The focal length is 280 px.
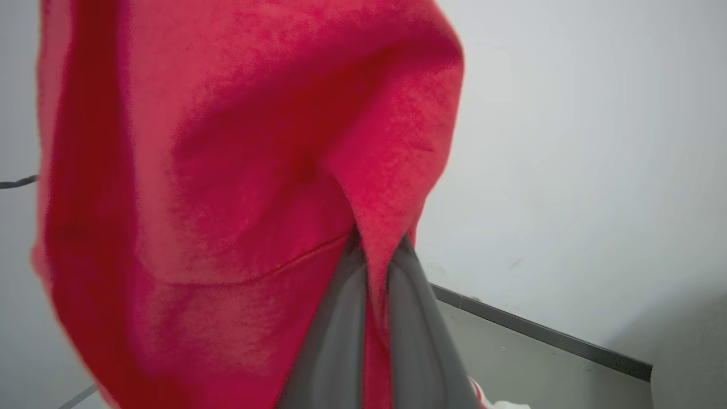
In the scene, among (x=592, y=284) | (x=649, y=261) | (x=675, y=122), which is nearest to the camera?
(x=675, y=122)

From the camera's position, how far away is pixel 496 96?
471mm

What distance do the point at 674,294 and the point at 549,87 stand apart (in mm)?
374

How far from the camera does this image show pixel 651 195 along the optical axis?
38.8cm

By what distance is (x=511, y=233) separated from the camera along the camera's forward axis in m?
0.538

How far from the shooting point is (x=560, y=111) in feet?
1.385

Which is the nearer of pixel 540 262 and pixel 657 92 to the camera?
pixel 657 92

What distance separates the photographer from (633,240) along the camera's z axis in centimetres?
42.0

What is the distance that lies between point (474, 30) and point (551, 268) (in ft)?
1.442

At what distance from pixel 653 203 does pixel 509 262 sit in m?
0.243

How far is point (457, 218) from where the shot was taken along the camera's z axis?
22.70 inches

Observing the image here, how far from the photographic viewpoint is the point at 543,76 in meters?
0.420

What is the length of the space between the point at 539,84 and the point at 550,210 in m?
0.210

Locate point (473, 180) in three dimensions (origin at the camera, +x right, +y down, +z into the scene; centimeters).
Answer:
(21.7, -4.3, 54.7)

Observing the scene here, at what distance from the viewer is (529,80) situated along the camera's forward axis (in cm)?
43.2

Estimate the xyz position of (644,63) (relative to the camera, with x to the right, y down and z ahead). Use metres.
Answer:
(0.367, -0.181, 0.345)

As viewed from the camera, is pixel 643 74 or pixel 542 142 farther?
pixel 542 142

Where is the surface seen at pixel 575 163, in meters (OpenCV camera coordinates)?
(0.335, -0.062, 0.434)

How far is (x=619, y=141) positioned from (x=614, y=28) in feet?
0.497

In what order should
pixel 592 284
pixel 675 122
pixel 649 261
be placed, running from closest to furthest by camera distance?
pixel 675 122 → pixel 649 261 → pixel 592 284

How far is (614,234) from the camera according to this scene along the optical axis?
434 mm

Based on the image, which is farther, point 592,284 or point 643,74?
point 592,284

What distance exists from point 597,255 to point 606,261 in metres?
0.014
